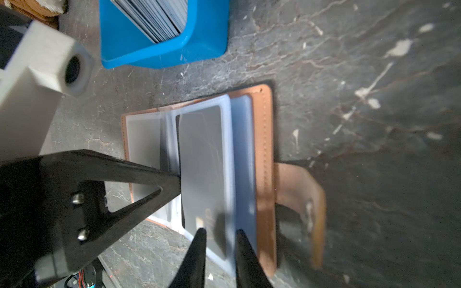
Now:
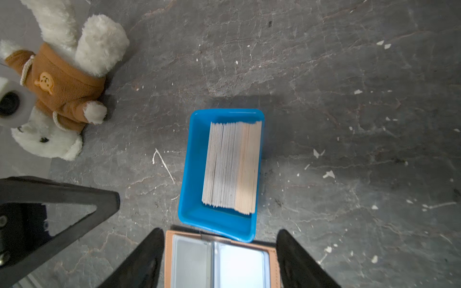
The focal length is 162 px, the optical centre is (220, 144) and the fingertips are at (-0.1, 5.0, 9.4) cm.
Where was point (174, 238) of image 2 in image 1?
[127, 120]
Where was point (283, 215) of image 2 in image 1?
[283, 17]
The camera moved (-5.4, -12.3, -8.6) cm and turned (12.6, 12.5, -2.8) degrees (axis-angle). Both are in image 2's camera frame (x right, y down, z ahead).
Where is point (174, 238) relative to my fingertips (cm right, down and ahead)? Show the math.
In image 1: (127, 120)
Lens distortion: small, but non-square pixels can throw off triangulation
Estimated depth ≈ 23.4 cm
Right of the camera ≈ -6.7 cm
Down from the camera ≈ 12.7 cm
From the fingertips = (right, down, depth) − fingertips = (-6.7, 12.7, 23.4) − (-0.1, 5.0, 9.4) = (-6.6, 7.7, 14.0) cm
Is that point where the fingertips would close? no
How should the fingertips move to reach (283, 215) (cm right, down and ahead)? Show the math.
In image 1: (283, 17)
Lens distortion: small
Corrected for the turn = (283, 17) rotated by (-12.6, -12.5, 2.8) degrees = (244, 74)
Parallax in y = 74 − 215 = -141 px
Pixels from centre = 74 − 144 = -70 px
Depth = (focal length × move down − pixels from centre × move ahead) ÷ parallax = (162 × (-12.3) − (-70) × (-8.6)) ÷ (-141) = (-1992.6 − 602) ÷ (-141) = -2594.6 ÷ (-141) = 18.4 cm
Right of the camera ≈ 7.2 cm
Down from the camera ≈ 7.6 cm
From the fingertips = (right, down, depth) − fingertips = (7.2, 7.6, 18.4) − (-0.1, 5.0, 9.4) = (7.3, 2.6, 9.0) cm
Is that point where the fingertips would close? no
